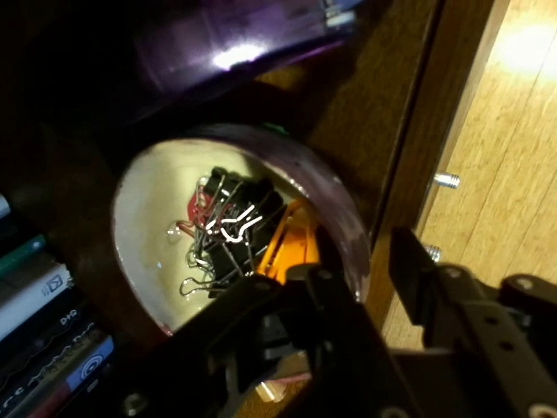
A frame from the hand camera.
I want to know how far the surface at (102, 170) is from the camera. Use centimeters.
~24.4 cm
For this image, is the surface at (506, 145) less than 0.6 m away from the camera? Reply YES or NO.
NO
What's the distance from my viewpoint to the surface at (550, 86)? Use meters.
~1.036 m
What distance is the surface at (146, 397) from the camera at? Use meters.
~0.083 m
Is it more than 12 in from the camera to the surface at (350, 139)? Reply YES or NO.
NO
